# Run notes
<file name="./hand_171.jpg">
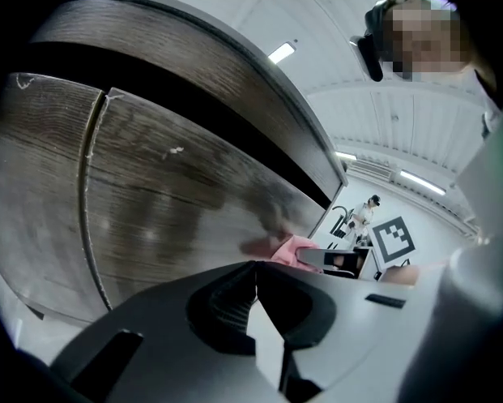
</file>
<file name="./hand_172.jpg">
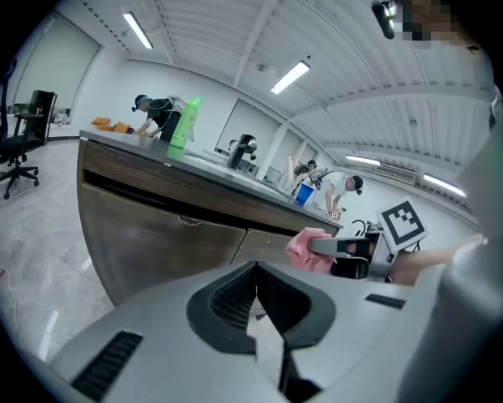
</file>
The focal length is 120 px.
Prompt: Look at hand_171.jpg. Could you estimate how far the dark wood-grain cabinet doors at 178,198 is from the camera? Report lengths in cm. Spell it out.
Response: ten centimetres

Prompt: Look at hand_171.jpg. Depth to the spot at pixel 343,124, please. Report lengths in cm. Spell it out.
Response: two hundred thirty-five centimetres

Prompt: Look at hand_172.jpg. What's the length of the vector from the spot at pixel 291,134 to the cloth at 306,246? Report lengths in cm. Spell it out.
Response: four hundred fifty centimetres

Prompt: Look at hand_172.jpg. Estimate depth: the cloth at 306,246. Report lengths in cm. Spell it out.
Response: twenty-two centimetres

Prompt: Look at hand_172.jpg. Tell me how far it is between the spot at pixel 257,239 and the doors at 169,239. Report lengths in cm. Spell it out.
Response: twenty centimetres

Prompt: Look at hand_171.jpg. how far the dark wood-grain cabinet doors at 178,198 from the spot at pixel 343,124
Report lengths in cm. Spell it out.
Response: three hundred eighty centimetres

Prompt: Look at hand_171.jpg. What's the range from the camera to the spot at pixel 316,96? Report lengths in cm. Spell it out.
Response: one hundred ninety-seven centimetres

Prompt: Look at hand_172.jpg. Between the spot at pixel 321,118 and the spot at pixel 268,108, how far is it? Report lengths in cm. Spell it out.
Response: one hundred sixty-six centimetres

